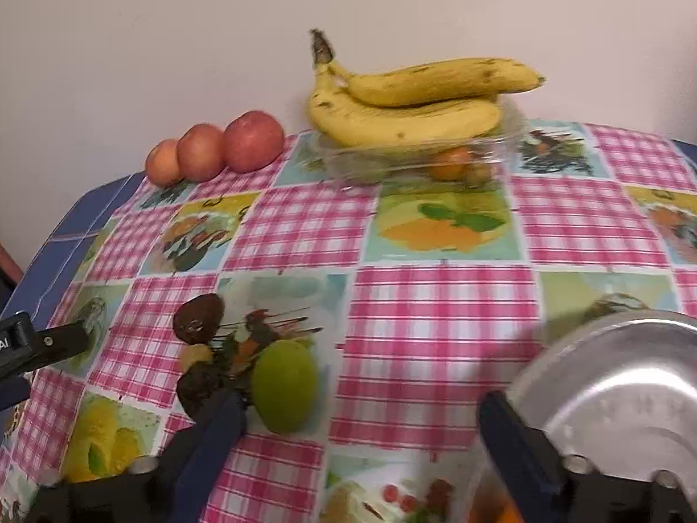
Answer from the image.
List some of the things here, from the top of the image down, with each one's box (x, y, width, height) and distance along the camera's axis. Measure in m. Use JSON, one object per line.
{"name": "yellow banana", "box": [308, 36, 194, 111], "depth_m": 0.260}
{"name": "yellow banana", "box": [330, 55, 215, 52], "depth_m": 0.243}
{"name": "clear plastic container", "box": [309, 96, 219, 93], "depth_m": 0.266}
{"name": "red apple", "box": [222, 111, 63, 62], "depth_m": 0.360}
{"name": "red apple", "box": [177, 123, 48, 59], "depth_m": 0.384}
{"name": "orange fruit", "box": [429, 146, 45, 35], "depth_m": 0.273}
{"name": "dark purple fruit", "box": [173, 293, 51, 52], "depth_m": 0.231}
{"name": "dark purple fruit", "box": [176, 361, 50, 58], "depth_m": 0.192}

